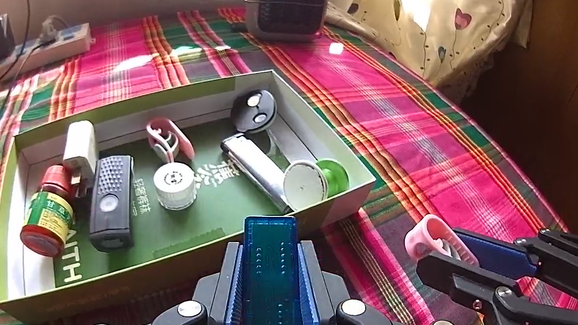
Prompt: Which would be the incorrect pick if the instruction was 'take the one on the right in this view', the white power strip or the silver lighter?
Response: the white power strip

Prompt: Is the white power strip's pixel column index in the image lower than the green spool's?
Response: yes

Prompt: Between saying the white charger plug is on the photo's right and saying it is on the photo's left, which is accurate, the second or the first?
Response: the second

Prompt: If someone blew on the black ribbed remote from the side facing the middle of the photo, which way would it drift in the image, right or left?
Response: left

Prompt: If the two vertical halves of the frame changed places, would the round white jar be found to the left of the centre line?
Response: no

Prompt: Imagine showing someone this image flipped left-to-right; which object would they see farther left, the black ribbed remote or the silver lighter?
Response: the silver lighter

